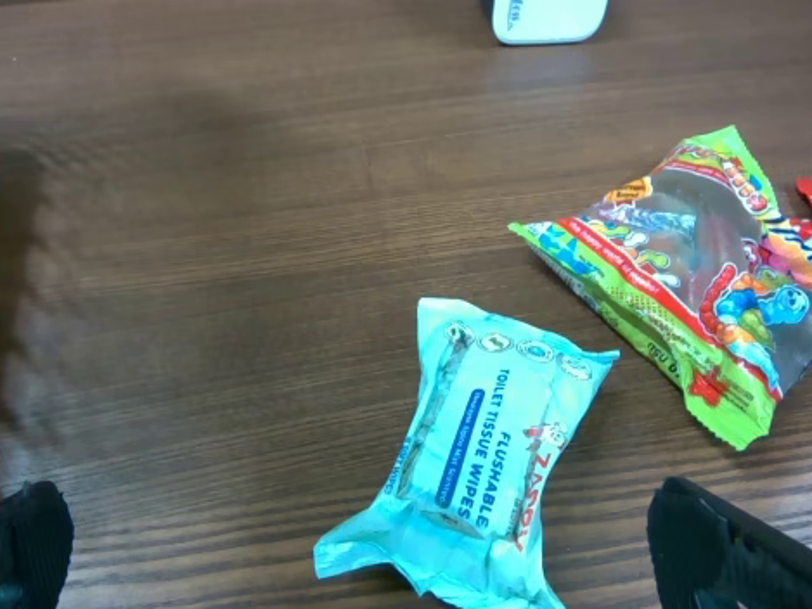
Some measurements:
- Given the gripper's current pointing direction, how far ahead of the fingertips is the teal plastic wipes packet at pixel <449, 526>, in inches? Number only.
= 2
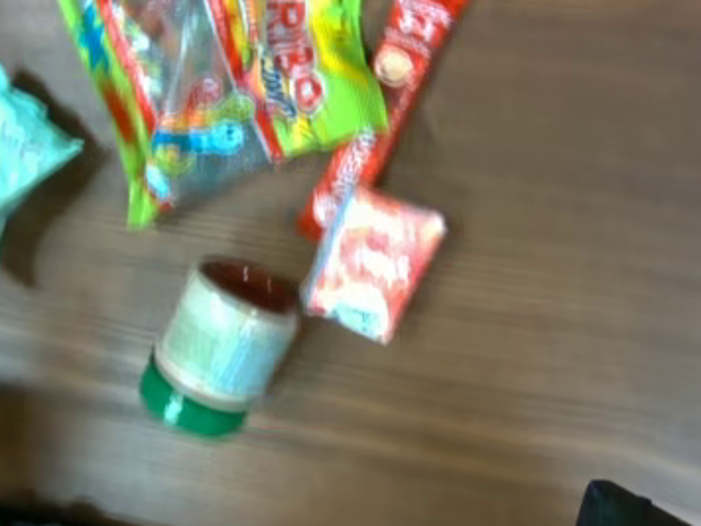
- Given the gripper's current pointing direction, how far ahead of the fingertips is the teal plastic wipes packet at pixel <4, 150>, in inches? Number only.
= 12
